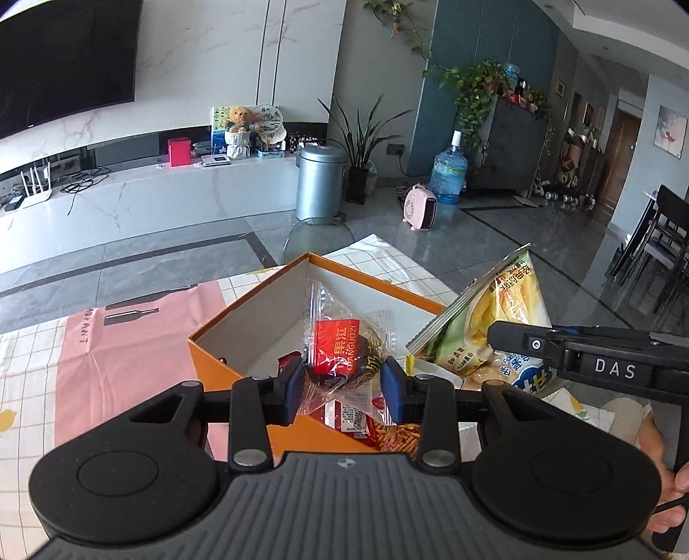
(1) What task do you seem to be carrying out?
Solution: Moving packaged snacks into or out of a box
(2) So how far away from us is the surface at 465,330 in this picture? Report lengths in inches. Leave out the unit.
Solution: 7.5
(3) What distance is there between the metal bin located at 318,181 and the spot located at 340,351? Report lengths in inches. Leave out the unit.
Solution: 63.1
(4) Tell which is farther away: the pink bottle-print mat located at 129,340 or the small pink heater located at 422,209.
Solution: small pink heater
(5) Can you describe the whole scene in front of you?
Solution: I'm in a living room with a grey tiled floor, facing a table with a white grid-patterned cloth, a pink mat and an open orange-rimmed box with packets inside. A second gripper on the right is by a yellow and green bag. Behind the table are a wall-mounted TV, a long low ledge, a metal bin, potted plants and a large water bottle.
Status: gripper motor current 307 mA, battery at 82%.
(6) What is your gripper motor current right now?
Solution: 307 mA
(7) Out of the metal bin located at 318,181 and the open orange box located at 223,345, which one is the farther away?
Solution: metal bin
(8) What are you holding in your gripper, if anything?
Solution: A clear plastic packet with a red label
